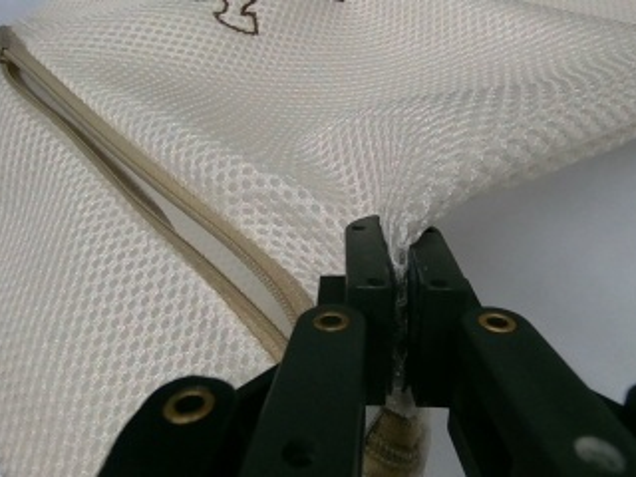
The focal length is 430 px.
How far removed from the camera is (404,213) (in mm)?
103

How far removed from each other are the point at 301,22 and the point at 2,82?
0.143 m

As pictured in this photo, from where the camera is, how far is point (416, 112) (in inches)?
5.68

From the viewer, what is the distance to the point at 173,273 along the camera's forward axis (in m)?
0.126

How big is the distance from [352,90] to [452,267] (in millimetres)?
145

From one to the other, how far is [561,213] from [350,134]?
0.093 metres

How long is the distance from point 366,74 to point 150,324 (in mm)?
154

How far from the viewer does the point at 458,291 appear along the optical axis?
75mm

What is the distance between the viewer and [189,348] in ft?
0.358

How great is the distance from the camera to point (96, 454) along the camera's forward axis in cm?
10.4

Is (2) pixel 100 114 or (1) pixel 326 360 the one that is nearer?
(1) pixel 326 360

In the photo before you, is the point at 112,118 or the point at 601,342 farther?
the point at 112,118

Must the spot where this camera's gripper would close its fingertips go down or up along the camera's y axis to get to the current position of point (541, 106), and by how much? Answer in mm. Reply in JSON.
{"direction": "up", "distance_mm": 44}

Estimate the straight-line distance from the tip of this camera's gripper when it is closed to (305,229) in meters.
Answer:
0.024

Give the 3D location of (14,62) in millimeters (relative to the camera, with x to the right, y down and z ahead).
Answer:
(-139, -81, 210)

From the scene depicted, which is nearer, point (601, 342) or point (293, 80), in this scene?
point (601, 342)

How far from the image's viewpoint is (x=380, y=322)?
7.8cm

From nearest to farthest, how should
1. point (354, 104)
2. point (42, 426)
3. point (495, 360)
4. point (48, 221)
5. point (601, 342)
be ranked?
point (495, 360) → point (42, 426) → point (601, 342) → point (48, 221) → point (354, 104)

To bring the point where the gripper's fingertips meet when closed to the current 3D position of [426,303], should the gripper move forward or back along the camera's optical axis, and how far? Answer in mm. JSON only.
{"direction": "back", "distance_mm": 36}

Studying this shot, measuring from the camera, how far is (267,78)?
209 millimetres

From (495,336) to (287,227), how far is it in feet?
0.229

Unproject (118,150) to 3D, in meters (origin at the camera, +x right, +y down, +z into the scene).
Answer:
(-0.075, -0.033, 0.168)

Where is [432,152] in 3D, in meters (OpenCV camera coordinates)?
(0.031, -0.024, 0.116)

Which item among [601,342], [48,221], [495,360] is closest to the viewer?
[495,360]

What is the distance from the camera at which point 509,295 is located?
0.157 metres

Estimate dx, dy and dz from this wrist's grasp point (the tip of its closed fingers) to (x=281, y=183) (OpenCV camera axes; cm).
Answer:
(-2.8, -2.3, 1.9)

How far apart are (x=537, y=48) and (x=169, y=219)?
0.543 feet
